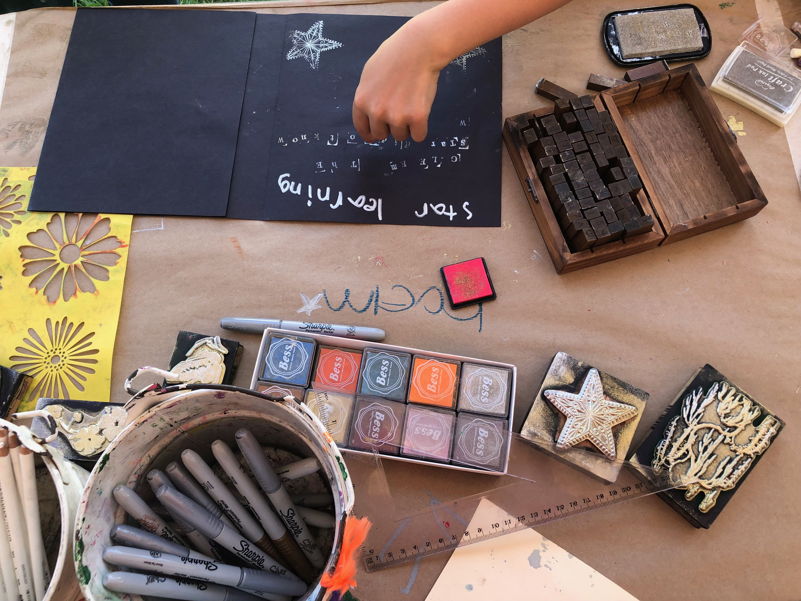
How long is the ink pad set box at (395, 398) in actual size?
0.202 meters.

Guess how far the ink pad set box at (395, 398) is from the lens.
0.450 meters.

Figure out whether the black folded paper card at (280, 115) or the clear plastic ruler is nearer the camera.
The clear plastic ruler.

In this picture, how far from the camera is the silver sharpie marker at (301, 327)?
0.474 meters.

